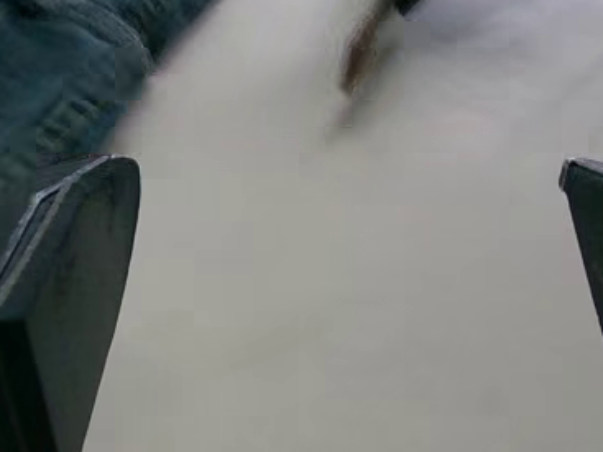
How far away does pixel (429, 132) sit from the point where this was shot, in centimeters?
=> Depth: 30.3 cm.
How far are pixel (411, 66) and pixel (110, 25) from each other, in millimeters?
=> Somewhere around 156 mm.
